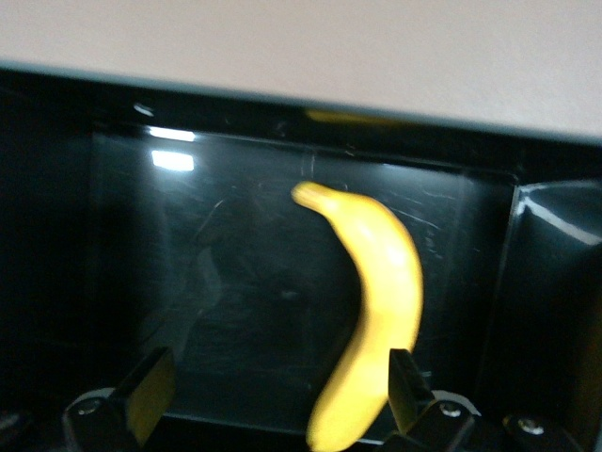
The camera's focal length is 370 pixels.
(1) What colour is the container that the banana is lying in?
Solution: Shiny black
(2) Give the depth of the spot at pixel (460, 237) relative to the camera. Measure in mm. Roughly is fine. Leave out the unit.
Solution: 259
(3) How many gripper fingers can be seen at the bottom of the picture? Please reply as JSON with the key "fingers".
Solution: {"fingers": 2}
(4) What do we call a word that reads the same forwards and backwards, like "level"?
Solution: A word that reads the same in both directions is called a palindrome.
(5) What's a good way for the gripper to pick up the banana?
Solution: Close the fingers gently around the middle of its curve, across its narrow side, so it stays balanced.
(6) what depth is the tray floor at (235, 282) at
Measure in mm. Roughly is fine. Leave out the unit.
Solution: 267
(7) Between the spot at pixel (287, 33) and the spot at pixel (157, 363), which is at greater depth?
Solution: spot at pixel (287, 33)
